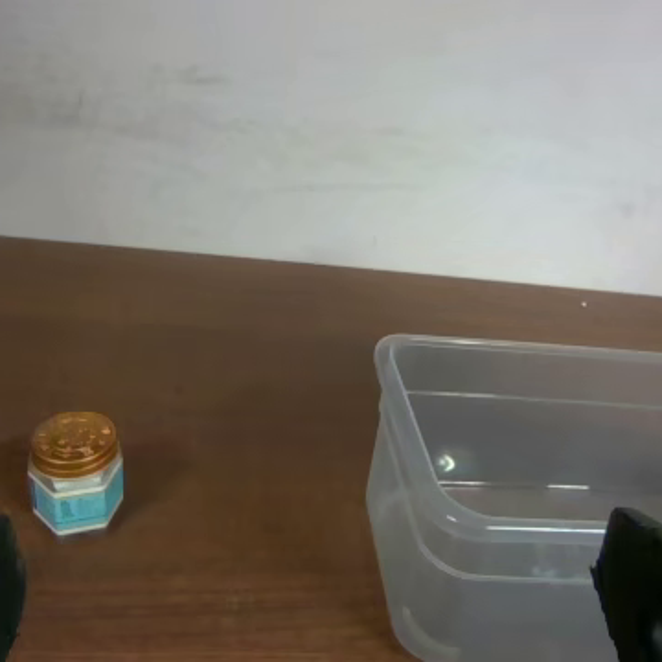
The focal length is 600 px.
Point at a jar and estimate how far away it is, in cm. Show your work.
Location: (76, 456)
Edges: (75, 412), (75, 532)
Apparent size = 532 − 412 = 120 px
Physical size ≈ 5.8 cm
Depth = focal length × physical size / apparent size = 600 × 5.8 / 120 = 29.0 cm
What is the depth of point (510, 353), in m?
0.320
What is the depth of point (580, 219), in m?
0.645
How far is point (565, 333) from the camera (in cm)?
57.9
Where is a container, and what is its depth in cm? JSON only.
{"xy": [537, 434], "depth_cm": 35.0}
